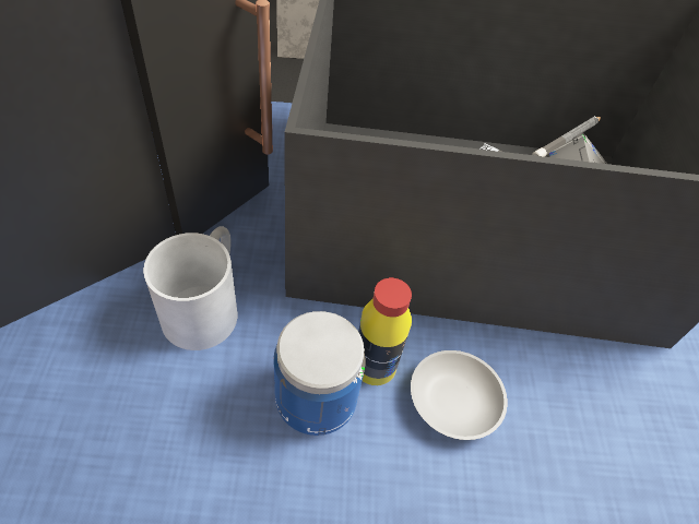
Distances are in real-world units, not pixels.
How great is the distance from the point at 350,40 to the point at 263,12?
0.745 ft

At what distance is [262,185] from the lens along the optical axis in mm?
683

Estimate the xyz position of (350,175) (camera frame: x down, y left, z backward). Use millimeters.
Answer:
(-70, 0, -455)

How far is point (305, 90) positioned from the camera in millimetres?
469

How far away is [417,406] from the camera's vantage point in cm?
51.5

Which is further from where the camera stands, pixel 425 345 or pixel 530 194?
pixel 425 345

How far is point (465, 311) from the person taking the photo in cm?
58.7

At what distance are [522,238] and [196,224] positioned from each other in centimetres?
34.3

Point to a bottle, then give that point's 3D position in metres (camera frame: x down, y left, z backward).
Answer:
(384, 330), at (0.057, -0.029, -0.473)

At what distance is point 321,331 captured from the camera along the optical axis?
465 mm

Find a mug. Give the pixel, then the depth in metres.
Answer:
(193, 276), 0.578 metres

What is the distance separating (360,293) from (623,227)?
0.796 feet

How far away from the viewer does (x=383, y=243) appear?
0.517 metres

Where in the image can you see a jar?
[318, 372]

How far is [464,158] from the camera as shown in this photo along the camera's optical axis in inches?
17.02

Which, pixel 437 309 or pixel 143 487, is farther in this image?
pixel 437 309

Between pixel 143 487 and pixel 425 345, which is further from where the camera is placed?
pixel 425 345

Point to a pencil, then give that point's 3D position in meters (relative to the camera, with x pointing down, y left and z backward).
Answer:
[567, 137], at (-0.137, -0.237, -0.635)

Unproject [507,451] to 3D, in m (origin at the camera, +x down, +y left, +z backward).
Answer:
(0.170, -0.141, -0.518)

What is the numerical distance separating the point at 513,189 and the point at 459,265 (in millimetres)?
103

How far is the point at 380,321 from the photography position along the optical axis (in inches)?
18.48
